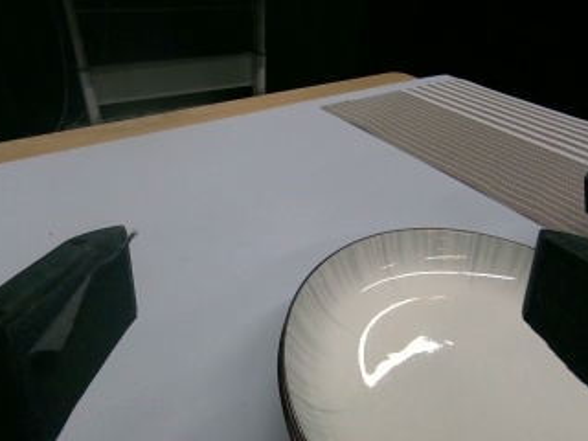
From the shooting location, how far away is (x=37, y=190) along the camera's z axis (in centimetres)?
33.5

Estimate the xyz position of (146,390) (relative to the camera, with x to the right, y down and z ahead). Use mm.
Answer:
(-74, 85, 198)

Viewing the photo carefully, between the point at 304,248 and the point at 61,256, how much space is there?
22.5 centimetres

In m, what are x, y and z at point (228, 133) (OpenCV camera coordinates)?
(-0.073, -0.098, 0.446)

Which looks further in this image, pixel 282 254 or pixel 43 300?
pixel 282 254

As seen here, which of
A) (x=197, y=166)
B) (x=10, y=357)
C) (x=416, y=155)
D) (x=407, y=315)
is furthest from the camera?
(x=416, y=155)

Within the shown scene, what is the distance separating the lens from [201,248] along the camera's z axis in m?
0.287

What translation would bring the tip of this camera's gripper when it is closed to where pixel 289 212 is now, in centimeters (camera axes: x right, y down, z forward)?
(-1.2, -1.4, 21.6)

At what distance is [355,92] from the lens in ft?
1.888

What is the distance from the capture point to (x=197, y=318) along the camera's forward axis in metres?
0.236

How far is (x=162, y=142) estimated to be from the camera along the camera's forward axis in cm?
42.1

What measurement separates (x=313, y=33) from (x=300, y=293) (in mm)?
1601

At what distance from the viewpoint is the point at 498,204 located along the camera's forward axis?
356mm

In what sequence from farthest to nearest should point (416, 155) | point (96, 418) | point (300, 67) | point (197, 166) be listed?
1. point (300, 67)
2. point (416, 155)
3. point (197, 166)
4. point (96, 418)

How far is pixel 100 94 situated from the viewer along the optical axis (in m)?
1.570

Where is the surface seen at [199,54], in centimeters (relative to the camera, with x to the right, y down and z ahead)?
(-40.3, -70.7, 168.6)

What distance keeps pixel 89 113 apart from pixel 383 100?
1.387 meters

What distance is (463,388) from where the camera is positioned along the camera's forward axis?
20.2cm

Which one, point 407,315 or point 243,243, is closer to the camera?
point 407,315

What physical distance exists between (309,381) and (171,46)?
1.711m

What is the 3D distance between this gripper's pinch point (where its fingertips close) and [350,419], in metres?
0.109

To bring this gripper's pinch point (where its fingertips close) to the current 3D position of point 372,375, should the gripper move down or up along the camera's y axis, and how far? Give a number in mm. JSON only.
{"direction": "down", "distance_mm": 71}

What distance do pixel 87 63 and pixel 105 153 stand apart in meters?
1.332

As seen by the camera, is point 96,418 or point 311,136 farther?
point 311,136

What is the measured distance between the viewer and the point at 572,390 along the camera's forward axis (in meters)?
0.202

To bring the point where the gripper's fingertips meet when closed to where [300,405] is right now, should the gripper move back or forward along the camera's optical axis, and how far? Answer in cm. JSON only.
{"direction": "forward", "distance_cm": 5.6}

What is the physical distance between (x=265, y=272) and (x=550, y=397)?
17.3cm
